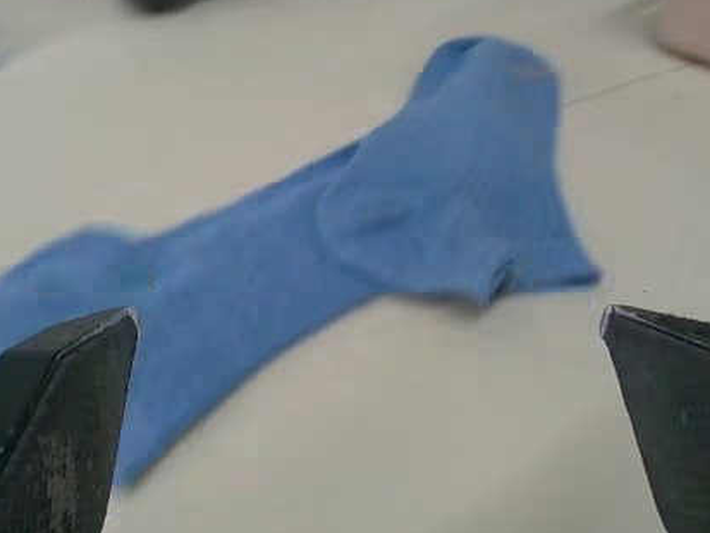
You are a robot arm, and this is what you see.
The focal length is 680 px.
Does the spot at pixel <669, 107> fall at a range of less than 0.7 meters from the camera? Yes or no?
yes
Range to the spot at pixel <222, 411>, in m? A rough figure will do. Reply in plain English.
Estimated at 0.20 meters.
Is the spot at pixel <318, 367> nearer than 0.1 meters to the camera or not? Yes or no?
no
Where along the depth axis is the spot at pixel <697, 501>, counting from the camera, in m? A rough figure will do. Reply in plain English.
Looks like 0.08 meters.
Relative to the camera, is the spot at pixel <40, 425> farther off than the spot at pixel <279, 308>? Yes or no?
no
